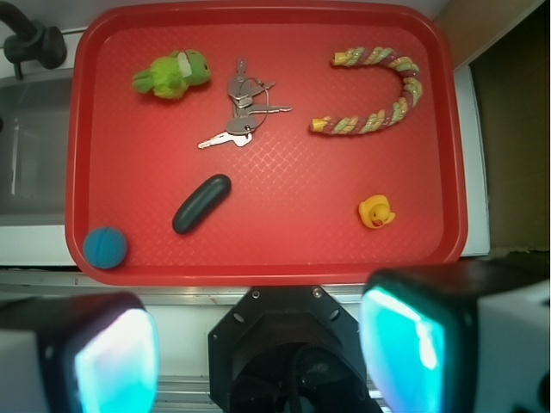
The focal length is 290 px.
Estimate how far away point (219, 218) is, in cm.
29.4
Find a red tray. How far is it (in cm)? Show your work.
Position in the image: (258, 258)
Opposite edges: (69, 142), (460, 142)
Size in the image = 460 - 69 = 391 px
Physical size: about 41.7 cm
Distance = focal length * physical size / size in the image = 290 * 41.7 / 391 = 30.9 cm
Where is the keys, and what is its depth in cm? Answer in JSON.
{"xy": [246, 112], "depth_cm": 30.1}
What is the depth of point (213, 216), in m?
0.294
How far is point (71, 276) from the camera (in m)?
0.291
